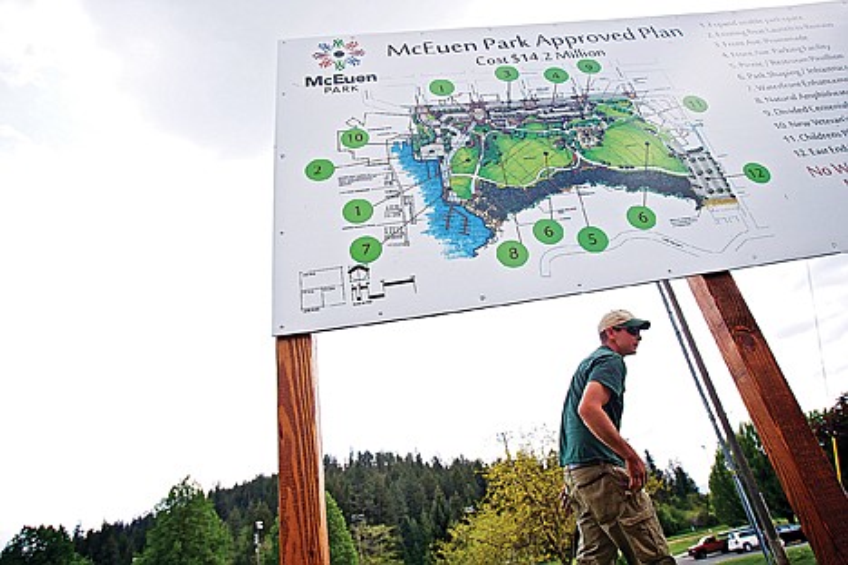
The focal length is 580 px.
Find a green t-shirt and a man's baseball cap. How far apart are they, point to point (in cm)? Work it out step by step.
Green t-shirt: pixel (613, 408), depth ≈ 281.4 cm
Man's baseball cap: pixel (622, 321), depth ≈ 300.2 cm
Gap across the image ≈ 42.6 cm
Depth gap = 300.2 - 281.4 = 18.8 cm
Straight-line distance = √(gap across the image² + depth gap²) = √(42.6² + 18.8²) = 46.6 cm
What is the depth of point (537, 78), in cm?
328.1
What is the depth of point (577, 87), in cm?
326.0
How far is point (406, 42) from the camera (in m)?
3.370
